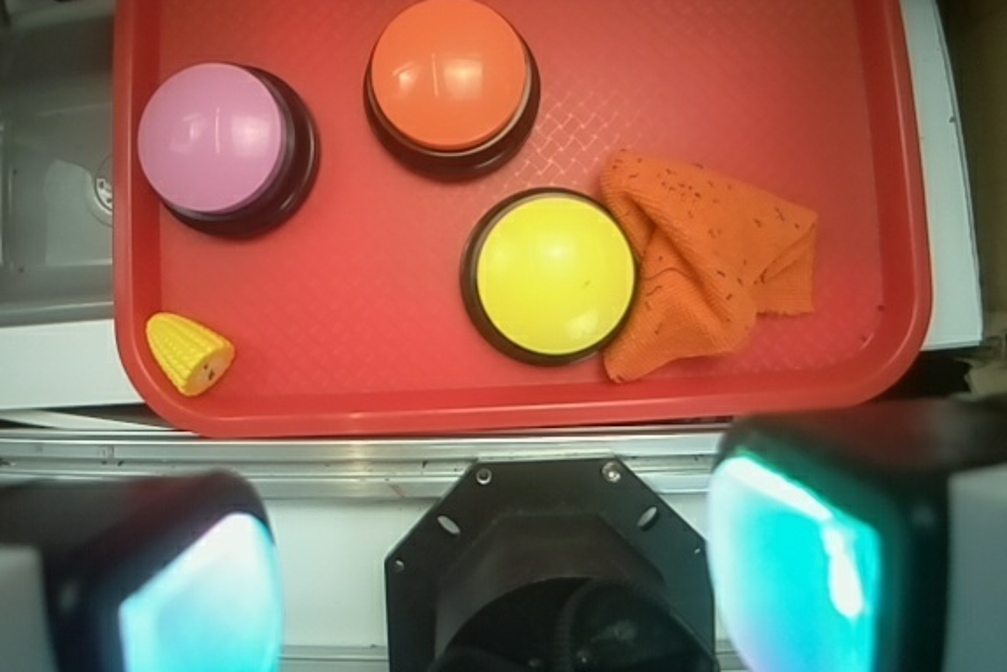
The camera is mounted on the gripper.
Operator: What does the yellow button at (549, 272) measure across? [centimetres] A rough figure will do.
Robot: 8
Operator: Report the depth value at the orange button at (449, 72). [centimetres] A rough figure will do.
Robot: 27
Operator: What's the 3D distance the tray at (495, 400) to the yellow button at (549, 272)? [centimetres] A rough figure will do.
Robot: 7
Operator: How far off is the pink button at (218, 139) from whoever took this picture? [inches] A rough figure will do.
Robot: 10
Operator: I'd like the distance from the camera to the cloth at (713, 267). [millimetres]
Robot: 273
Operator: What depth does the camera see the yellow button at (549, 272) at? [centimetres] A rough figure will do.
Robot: 27
